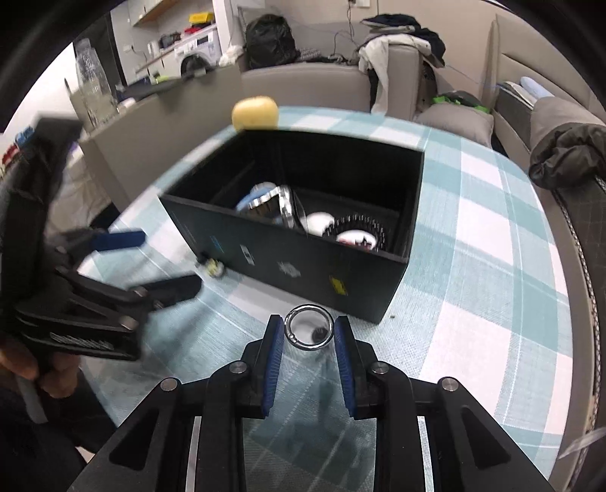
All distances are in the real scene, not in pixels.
pixel x=281, y=165–pixel x=384, y=80 distance: 1092 mm
pixel x=222, y=316 depth (from camera): 164 mm
pixel of the apple: x=256, y=112
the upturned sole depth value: upturned sole not visible
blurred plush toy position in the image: no blurred plush toy in view
